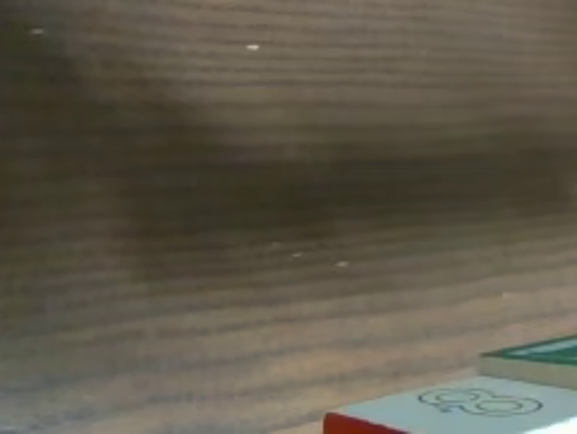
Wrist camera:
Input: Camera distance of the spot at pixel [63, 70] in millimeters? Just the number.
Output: 169
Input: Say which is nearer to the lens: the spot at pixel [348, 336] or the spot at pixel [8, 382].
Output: spot at pixel [8, 382]
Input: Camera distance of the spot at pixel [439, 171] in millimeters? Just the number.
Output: 221
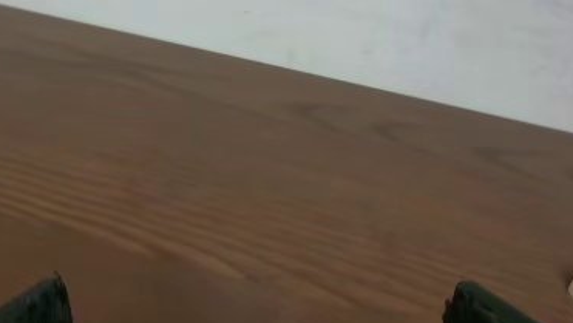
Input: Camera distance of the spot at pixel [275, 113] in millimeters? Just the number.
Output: 513
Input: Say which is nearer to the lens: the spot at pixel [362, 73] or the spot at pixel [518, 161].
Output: spot at pixel [518, 161]
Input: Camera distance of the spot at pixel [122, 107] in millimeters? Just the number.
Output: 467
